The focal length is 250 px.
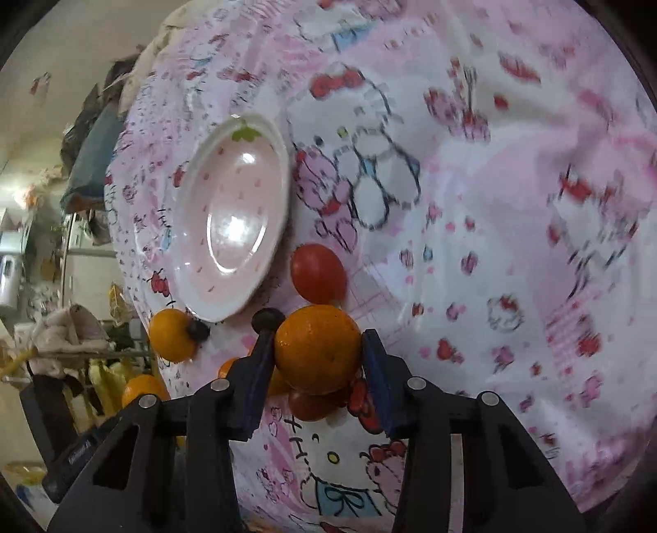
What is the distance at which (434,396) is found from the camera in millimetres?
66

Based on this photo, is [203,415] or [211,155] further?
[211,155]

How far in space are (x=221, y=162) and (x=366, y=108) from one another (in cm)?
17.6

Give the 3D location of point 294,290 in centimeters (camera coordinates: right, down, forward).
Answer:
(-1.7, 1.3, 17.7)

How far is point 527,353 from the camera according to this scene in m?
0.083

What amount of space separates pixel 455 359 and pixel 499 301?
34 mm

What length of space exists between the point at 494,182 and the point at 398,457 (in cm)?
15.1

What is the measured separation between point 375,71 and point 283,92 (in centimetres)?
9.2

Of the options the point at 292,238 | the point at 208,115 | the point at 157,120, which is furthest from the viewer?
the point at 157,120

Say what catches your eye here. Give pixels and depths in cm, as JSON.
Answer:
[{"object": "red tomato", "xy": [318, 273], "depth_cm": 14.2}]

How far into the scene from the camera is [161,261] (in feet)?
0.992

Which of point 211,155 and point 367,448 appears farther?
point 211,155

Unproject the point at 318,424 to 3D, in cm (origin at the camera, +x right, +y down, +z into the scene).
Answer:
(0.0, 10.3, 15.1)

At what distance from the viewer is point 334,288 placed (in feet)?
0.474

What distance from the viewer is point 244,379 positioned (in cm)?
8.0

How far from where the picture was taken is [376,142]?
0.135 meters

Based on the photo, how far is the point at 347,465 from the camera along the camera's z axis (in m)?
0.123

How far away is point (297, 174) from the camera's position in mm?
173
